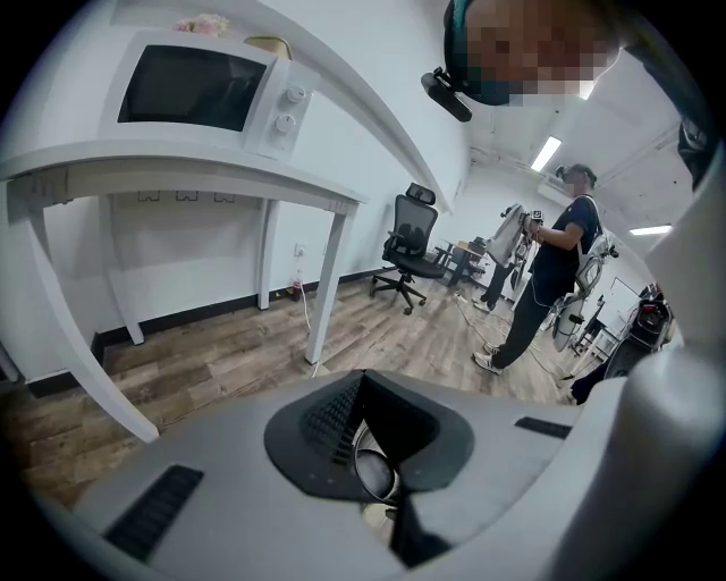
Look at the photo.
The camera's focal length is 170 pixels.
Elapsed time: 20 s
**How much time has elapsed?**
20 seconds

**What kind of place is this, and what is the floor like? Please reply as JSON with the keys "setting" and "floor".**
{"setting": "indoor office or workshop-like room with white walls", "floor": "wood-look planks"}

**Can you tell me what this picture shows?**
A wide-angle view from a gripper shows a room with a white microwave on a white table, a black swivel chair, and a standing person holding some equipment, with another person's blurred face close to the camera.

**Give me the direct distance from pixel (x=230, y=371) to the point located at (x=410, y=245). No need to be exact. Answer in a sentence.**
The real-world distance between pixel (x=230, y=371) and the point located at (x=410, y=245) is approximately 1.8 metres.

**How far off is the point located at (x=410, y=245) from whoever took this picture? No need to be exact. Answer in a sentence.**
The distance between the lens and the point located at (x=410, y=245) is 1.8 metres.

